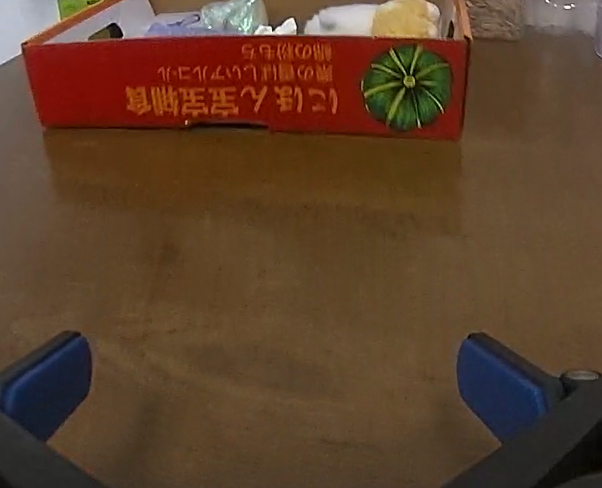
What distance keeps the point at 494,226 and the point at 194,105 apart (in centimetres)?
22.0

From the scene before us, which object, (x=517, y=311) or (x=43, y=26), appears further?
(x=43, y=26)

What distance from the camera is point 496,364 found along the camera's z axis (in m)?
0.12

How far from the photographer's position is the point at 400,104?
0.38 meters

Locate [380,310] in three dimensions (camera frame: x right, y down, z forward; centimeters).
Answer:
(3.4, 2.9, 25.5)

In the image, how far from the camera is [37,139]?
1.397 feet

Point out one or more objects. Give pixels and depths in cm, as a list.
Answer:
- box (248, 93): 39.0 cm

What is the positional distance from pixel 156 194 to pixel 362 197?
120mm

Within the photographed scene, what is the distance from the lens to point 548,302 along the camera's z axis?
25.1 cm

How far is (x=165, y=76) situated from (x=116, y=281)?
0.18 metres

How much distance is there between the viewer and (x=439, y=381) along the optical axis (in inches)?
8.67

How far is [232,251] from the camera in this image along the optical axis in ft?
0.97

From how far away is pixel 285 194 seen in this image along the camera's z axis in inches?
13.31

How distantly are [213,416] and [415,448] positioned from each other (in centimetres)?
7.3

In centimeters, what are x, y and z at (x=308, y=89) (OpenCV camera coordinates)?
(0.5, -10.1, 38.1)

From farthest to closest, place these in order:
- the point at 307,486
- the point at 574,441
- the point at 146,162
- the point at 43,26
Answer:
the point at 43,26, the point at 146,162, the point at 307,486, the point at 574,441

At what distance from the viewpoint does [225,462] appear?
0.638 ft
